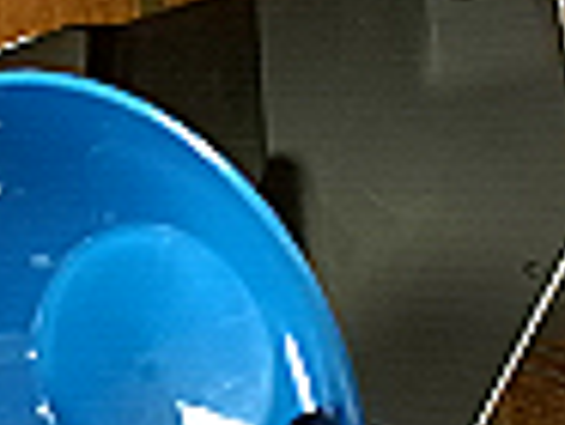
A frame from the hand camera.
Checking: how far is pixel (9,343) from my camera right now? roughly 7.1 inches
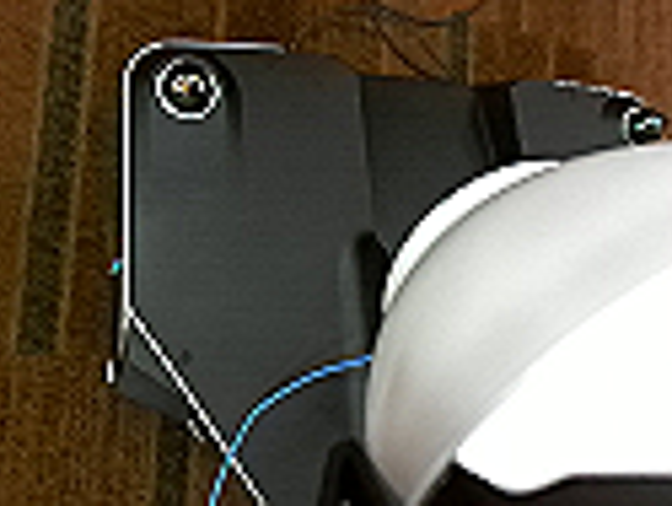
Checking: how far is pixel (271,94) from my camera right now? roughly 18.7 inches
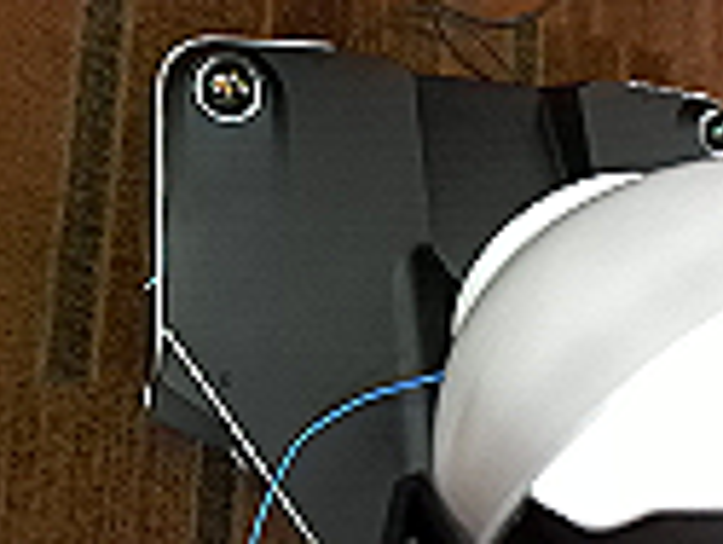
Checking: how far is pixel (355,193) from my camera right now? roughly 18.4 inches
